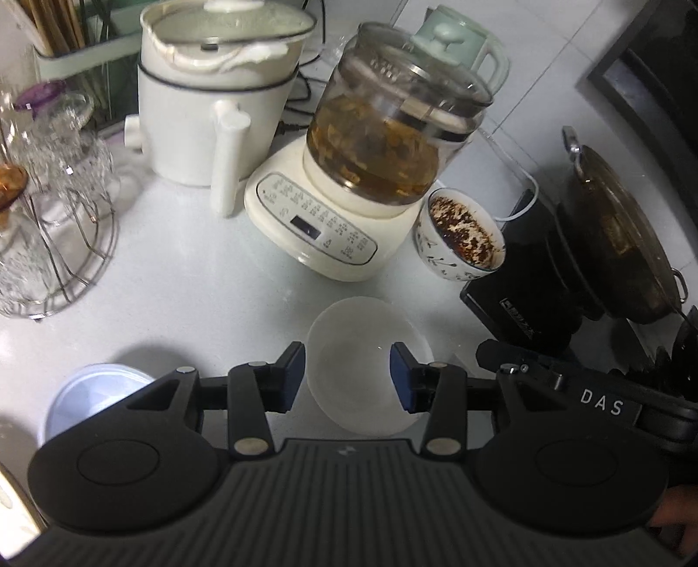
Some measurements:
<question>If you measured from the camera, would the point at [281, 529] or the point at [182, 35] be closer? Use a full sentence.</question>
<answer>For the point at [281, 529] versus the point at [182, 35], closer to the camera is the point at [281, 529].</answer>
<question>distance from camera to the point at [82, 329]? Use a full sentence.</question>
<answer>From where the picture was taken, the point at [82, 329] is about 21.1cm away.</answer>
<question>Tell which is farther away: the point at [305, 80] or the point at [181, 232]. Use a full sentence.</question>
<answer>Between the point at [305, 80] and the point at [181, 232], the greater distance from the camera belongs to the point at [305, 80].</answer>
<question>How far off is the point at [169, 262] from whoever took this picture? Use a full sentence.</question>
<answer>The point at [169, 262] sits 27.7cm from the camera.</answer>
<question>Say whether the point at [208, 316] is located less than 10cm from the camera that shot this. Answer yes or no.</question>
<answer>No</answer>
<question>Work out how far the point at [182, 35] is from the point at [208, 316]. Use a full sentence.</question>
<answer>The 3D distance between the point at [182, 35] and the point at [208, 316] comes to 24.6cm.</answer>
